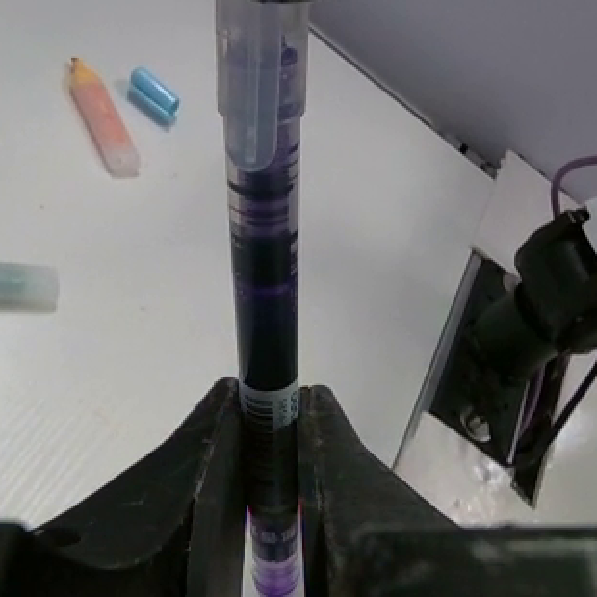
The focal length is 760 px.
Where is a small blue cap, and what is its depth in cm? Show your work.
Position in the image: (151, 93)
Endpoints: (131, 79), (176, 115)
Span in pixels = √((176 − 131)² + (115 − 79)²) = 58 px
Actual span ≈ 4.3 cm
Distance from the camera = focal length × actual span ÷ span in pixels = 760 × 4.3 ÷ 58 = 56.3 cm
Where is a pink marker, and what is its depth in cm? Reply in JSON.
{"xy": [91, 93], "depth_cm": 53.7}
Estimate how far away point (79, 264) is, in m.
0.467
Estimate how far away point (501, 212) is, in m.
0.747
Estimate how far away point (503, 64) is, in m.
0.761
